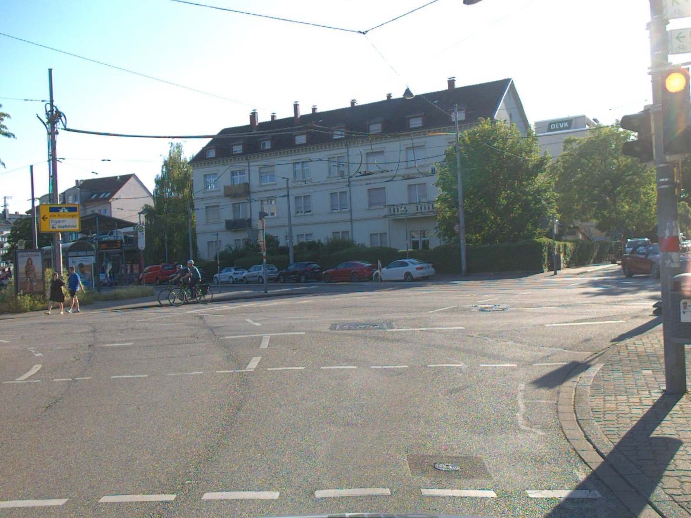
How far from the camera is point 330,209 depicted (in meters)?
73.0

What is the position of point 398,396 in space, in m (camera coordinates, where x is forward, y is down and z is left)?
(7.45, 1.39, -0.56)

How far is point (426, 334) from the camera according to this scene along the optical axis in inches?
486

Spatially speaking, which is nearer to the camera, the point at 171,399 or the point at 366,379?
the point at 171,399

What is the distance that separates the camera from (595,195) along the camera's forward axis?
7927 centimetres

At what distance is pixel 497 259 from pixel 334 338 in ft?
109

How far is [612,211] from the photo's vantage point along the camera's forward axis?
78031mm

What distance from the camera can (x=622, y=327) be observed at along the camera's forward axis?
12557mm

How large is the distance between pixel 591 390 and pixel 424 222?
60.9m

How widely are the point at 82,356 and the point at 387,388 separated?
6.19 m

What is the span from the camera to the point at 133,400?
7.71 metres

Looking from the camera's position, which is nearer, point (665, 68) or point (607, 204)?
point (665, 68)

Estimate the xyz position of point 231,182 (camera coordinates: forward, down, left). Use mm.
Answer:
(79155, -8267, 12963)

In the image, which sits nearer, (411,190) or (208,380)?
(208,380)

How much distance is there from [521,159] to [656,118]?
42.4 m

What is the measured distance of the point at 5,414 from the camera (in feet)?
23.8

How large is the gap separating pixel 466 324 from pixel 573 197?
69.8 m

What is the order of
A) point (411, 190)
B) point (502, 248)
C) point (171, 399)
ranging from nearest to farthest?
point (171, 399) < point (502, 248) < point (411, 190)

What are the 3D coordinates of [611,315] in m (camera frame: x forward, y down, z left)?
(14.46, 1.11, -5.51)

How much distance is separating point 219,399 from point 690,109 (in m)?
5.55

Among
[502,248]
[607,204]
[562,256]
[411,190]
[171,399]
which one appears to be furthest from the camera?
[607,204]

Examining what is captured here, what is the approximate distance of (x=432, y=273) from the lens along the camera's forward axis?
44929 millimetres

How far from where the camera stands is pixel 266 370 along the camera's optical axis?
30.0 ft
